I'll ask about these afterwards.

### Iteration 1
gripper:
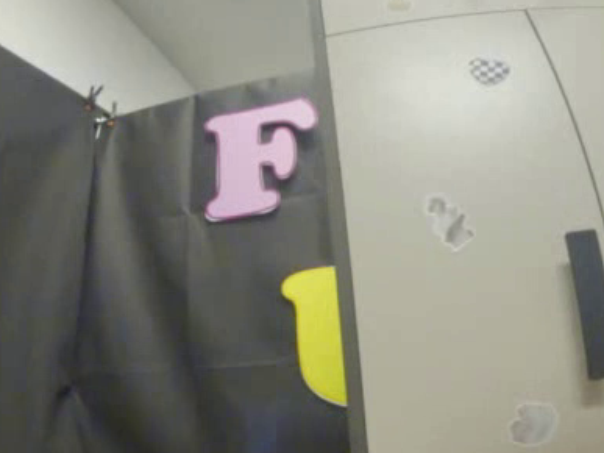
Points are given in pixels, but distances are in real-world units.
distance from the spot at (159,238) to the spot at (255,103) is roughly 0.48 m

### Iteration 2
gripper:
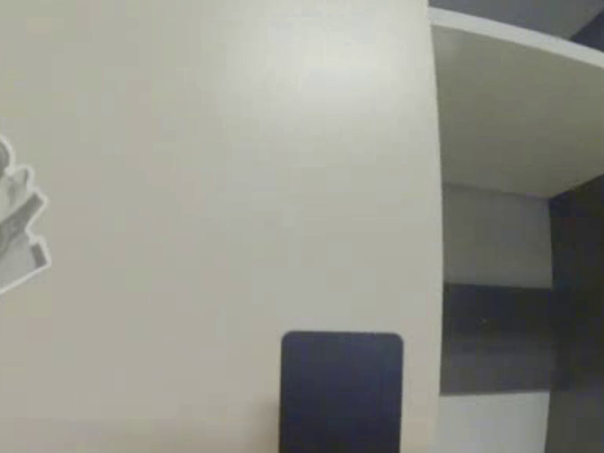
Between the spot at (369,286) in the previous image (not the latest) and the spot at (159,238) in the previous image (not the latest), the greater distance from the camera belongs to the spot at (159,238) in the previous image (not the latest).
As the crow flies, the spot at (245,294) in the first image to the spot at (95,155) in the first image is 0.62 m.
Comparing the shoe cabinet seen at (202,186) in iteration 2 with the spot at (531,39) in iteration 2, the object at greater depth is the spot at (531,39) in iteration 2.
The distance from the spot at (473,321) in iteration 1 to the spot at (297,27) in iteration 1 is 2.44 m.
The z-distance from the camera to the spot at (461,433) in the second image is 0.45 m.
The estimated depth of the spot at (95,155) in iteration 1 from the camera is 1.29 m.
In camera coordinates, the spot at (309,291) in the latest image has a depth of 0.17 m.
